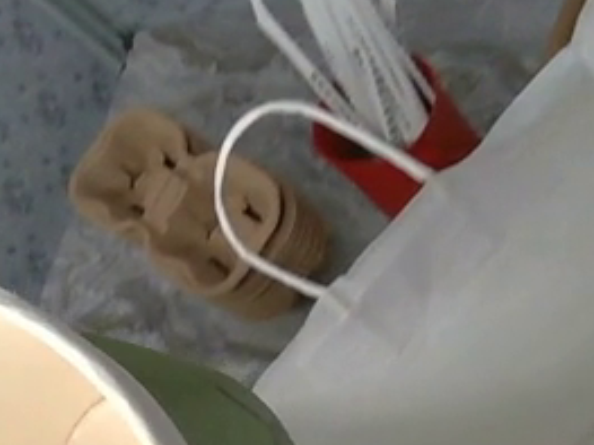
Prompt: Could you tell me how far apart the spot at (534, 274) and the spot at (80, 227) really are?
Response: From the spot at (534, 274) to the spot at (80, 227) it is 62.4 cm.

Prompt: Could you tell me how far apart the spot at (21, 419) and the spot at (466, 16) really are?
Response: From the spot at (21, 419) to the spot at (466, 16) it is 68.4 cm.

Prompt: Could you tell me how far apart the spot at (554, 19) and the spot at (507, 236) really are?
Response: From the spot at (554, 19) to the spot at (507, 236) it is 37.6 cm.

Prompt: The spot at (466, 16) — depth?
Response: The distance from the camera to the spot at (466, 16) is 77.6 cm.

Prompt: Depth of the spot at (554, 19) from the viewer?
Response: From the viewpoint of this photo, the spot at (554, 19) is 72.3 cm away.

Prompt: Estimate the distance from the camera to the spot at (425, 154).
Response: The camera is separated from the spot at (425, 154) by 59.9 cm.

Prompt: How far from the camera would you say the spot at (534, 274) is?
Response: In this image, the depth of the spot at (534, 274) is roughly 42.6 cm.

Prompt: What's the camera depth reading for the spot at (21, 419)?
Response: From the look of it, the spot at (21, 419) is 15.3 cm from the camera.

